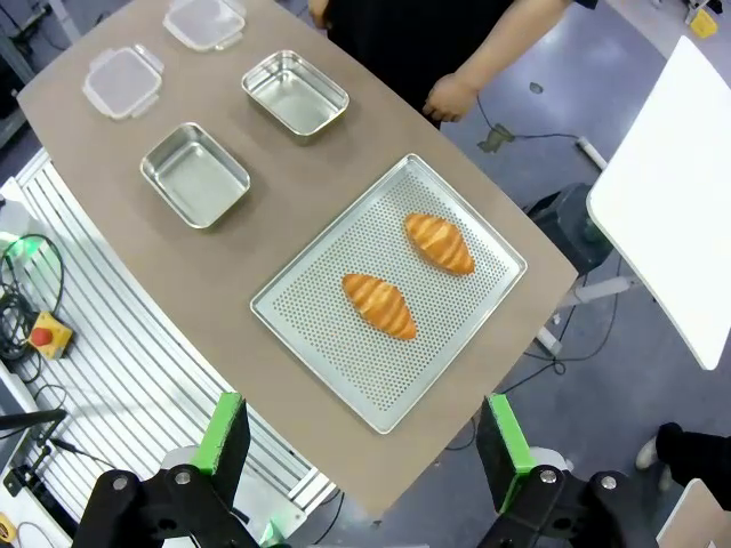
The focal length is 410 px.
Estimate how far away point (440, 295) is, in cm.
70.3
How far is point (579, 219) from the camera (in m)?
1.317
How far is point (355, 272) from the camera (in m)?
0.689
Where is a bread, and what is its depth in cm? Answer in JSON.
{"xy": [374, 297], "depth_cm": 64.0}
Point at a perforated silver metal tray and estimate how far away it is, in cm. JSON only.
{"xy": [379, 373], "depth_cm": 66.3}
